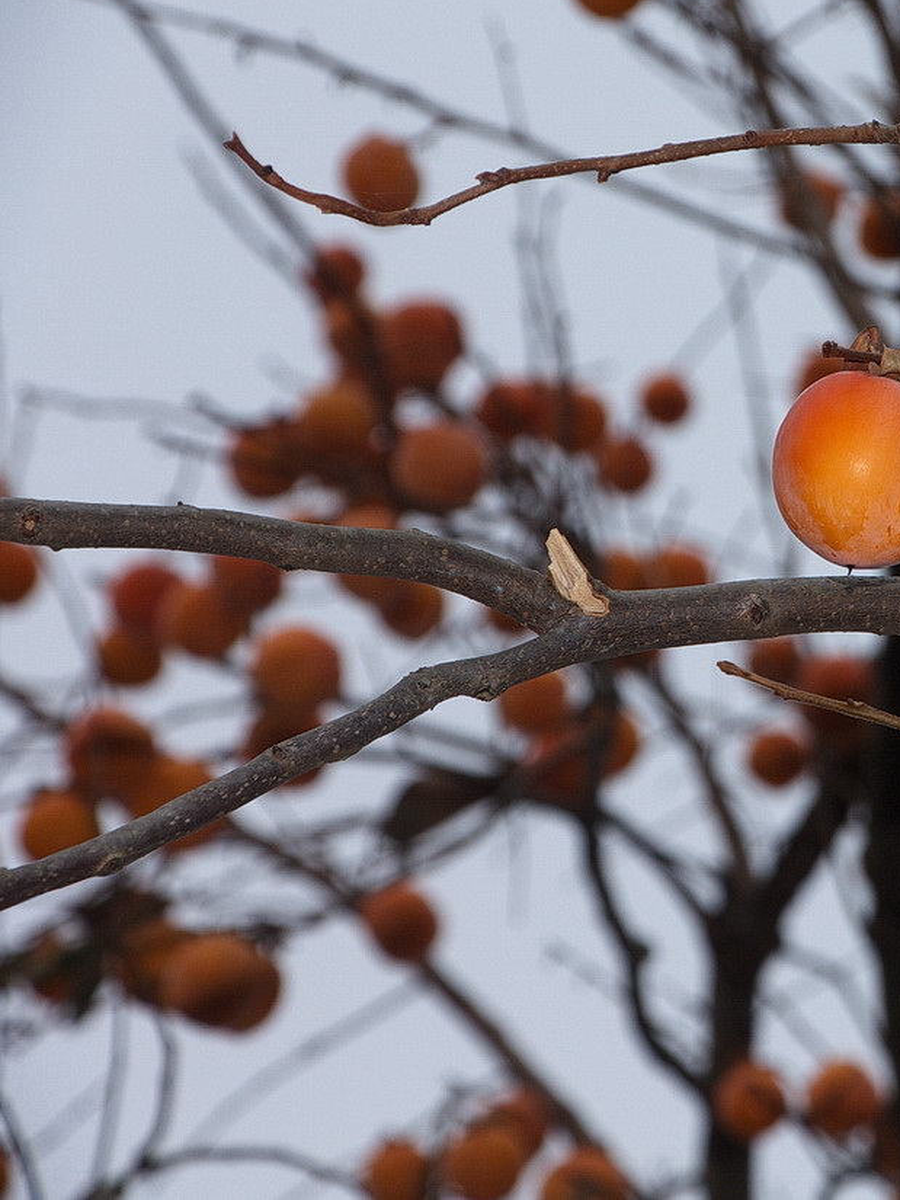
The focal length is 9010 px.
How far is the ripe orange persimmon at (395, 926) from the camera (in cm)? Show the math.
Edges: (379, 889), (425, 957)
Physical size: about 4.2 cm
Size in the image = sqrt((425 - 379)^2 + (957 - 889)^2) = 82 px
Distance = focal length * physical size / size in the image = 9010 * 4.2 / 82 = 461.5 cm
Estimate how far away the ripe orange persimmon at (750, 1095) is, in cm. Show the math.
Edges: (774, 1073), (723, 1125)
Physical size: about 3.3 cm
Size in the image = sqrt((774 - 723)^2 + (1125 - 1073)^2) = 73 px
Distance = focal length * physical size / size in the image = 9010 * 3.3 / 73 = 407.3 cm
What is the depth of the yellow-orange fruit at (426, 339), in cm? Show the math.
Edges: (422, 298), (422, 390)
Physical size: about 5.1 cm
Size in the image = 390 - 298 = 92 px
Distance = focal length * physical size / size in the image = 9010 * 5.1 / 92 = 499.5 cm
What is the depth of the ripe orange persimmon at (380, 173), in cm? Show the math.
Edges: (340, 173), (420, 173)
Physical size: about 4.3 cm
Size in the image = 420 - 340 = 80 px
Distance = focal length * physical size / size in the image = 9010 * 4.3 / 80 = 484.3 cm
